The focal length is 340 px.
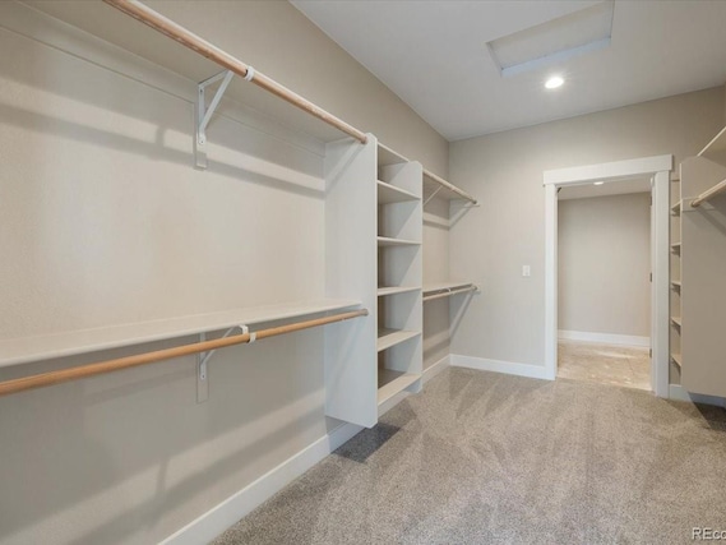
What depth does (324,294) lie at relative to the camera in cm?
207

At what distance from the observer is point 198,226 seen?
1.45 meters

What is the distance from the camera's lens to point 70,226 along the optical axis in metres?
1.10

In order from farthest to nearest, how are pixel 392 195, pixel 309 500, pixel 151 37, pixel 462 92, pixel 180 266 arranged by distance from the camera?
1. pixel 462 92
2. pixel 392 195
3. pixel 309 500
4. pixel 180 266
5. pixel 151 37

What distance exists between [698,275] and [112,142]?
3.53m

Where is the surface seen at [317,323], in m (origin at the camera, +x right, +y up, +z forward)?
(-0.21, -0.23, 1.57)

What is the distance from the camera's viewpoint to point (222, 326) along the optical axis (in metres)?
1.19

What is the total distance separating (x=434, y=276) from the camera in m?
3.63

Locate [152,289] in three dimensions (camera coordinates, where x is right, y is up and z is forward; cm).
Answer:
(-79, -6, 129)

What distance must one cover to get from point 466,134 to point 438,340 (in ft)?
7.51

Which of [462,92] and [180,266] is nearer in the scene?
[180,266]

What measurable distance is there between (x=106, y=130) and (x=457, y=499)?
219 centimetres

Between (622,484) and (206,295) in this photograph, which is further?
(622,484)

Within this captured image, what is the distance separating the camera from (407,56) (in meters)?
2.39

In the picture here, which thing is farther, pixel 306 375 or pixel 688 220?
pixel 688 220

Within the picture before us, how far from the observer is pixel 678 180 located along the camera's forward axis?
2874 mm

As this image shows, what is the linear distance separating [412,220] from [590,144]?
212cm

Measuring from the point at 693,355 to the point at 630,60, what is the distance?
217cm

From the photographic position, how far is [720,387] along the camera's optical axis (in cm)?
236

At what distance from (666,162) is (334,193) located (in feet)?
9.70

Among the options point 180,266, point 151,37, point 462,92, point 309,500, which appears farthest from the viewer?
point 462,92

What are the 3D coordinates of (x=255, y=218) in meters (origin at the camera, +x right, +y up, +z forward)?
(-0.53, 0.26, 1.69)

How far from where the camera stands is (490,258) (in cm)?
375
